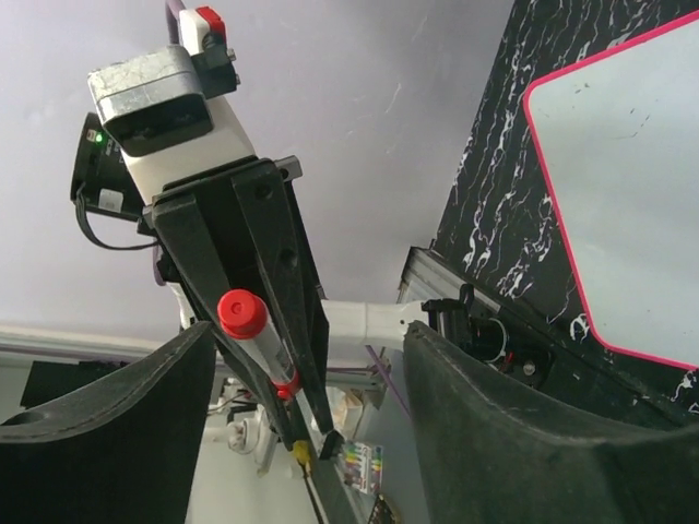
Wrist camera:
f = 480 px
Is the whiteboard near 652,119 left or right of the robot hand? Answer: right
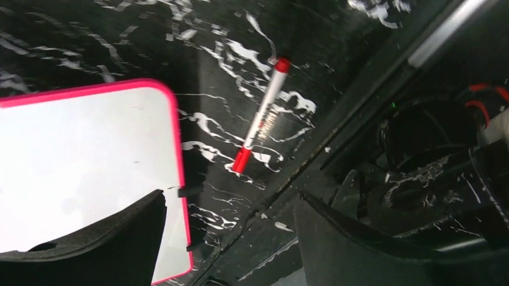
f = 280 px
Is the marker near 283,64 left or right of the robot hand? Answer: right
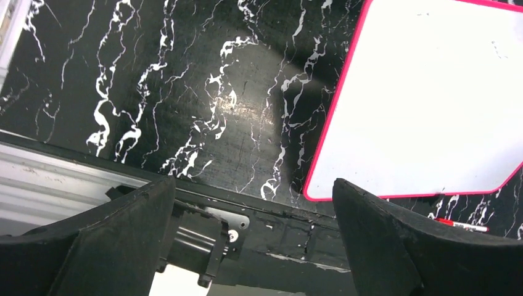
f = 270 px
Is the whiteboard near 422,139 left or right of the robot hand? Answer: right
